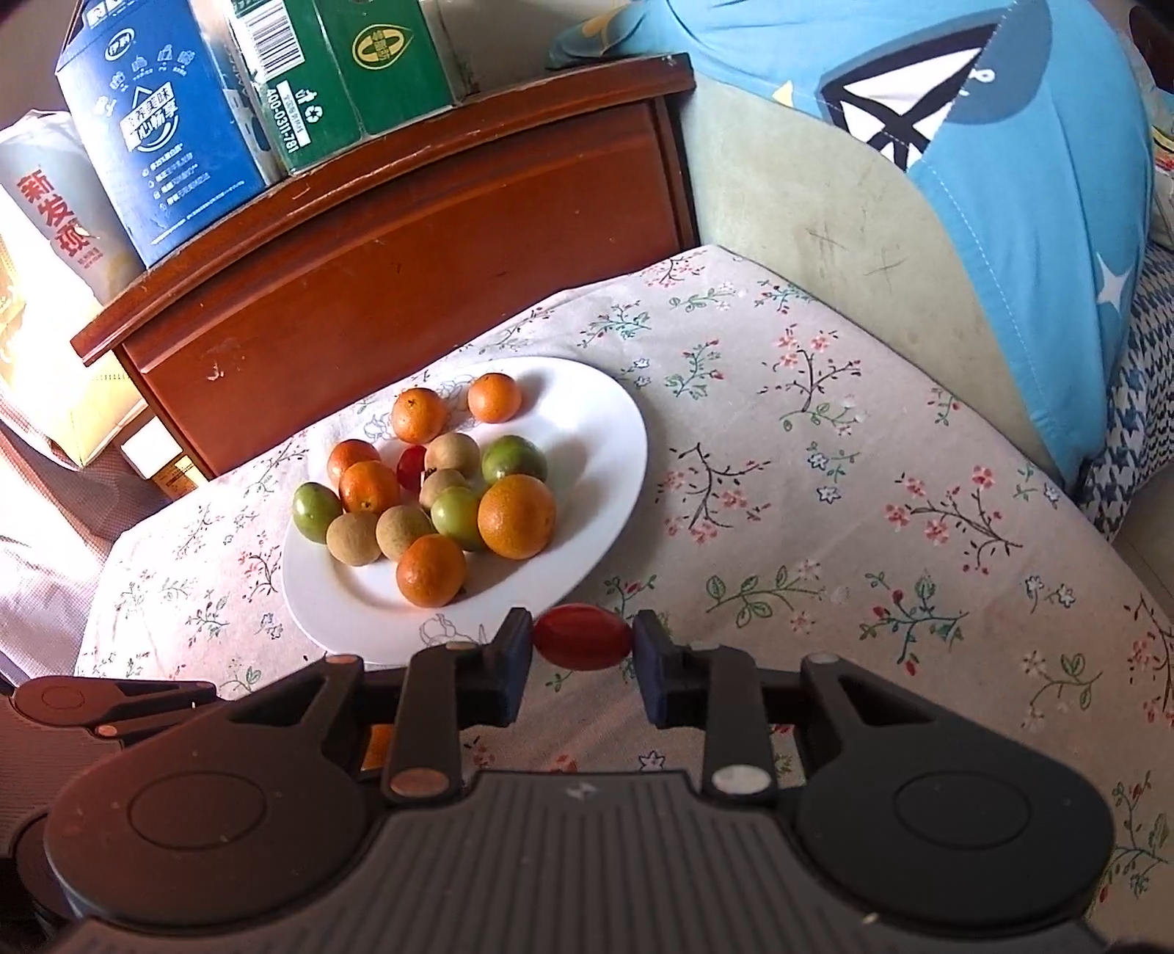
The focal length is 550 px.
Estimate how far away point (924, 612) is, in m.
0.162
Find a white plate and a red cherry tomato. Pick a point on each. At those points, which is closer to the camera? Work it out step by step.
White plate: pixel (585, 422), depth ~ 27.7 cm
Red cherry tomato: pixel (580, 637), depth ~ 13.2 cm
Compare the depths: 13.2 < 27.7
Answer: red cherry tomato
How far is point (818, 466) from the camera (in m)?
0.220
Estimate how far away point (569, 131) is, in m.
0.312
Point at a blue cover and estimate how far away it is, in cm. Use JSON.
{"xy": [976, 130], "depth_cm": 12.9}
